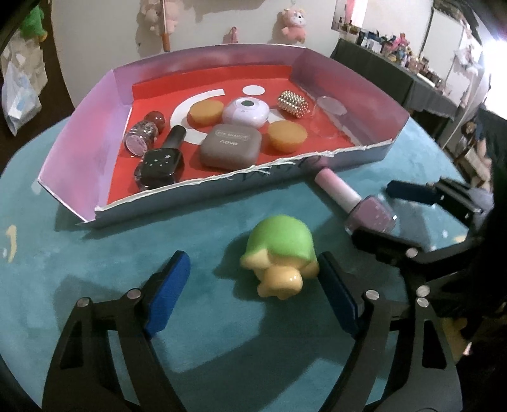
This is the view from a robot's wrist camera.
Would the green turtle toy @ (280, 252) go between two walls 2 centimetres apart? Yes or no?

no

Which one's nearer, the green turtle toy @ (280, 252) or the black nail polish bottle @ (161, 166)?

green turtle toy

